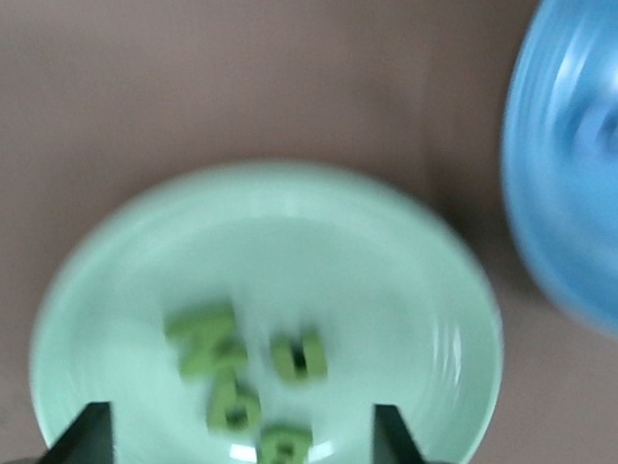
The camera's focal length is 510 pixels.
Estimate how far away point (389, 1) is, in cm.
18.6
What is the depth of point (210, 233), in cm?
20.8
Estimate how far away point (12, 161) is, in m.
0.20
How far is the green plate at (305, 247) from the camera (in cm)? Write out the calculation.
Actual span ≈ 19.1 cm
Edge pixels: (32, 359), (500, 359)
Span in the image = 500 - 32 = 468 px
Depth = focal length · actual span / span in the image = 510 · 19.1 / 468 = 20.8 cm
